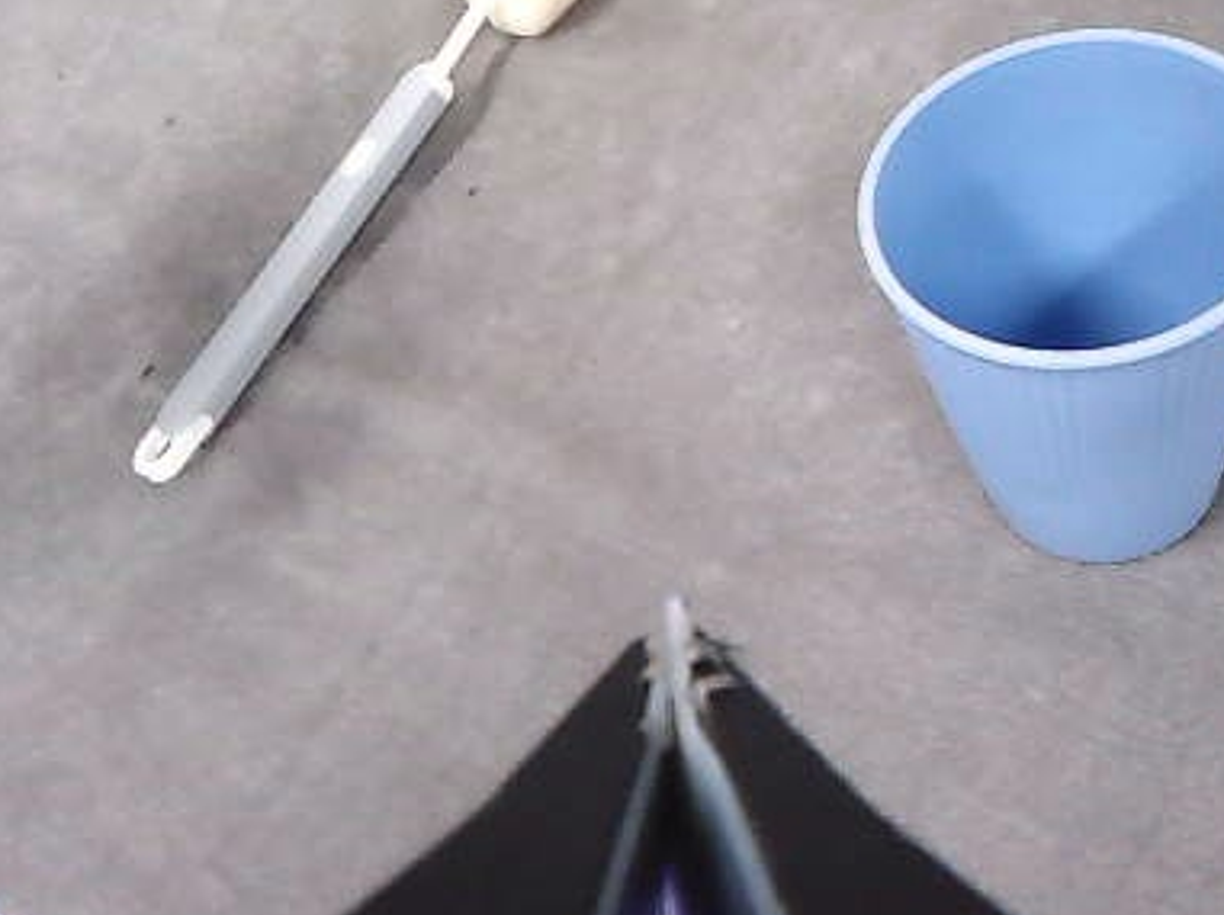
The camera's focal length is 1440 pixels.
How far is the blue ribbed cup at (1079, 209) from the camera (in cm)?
31.8
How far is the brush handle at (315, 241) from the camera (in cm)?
48.5
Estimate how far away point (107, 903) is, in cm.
37.8
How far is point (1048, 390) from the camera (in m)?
0.27
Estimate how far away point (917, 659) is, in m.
0.35
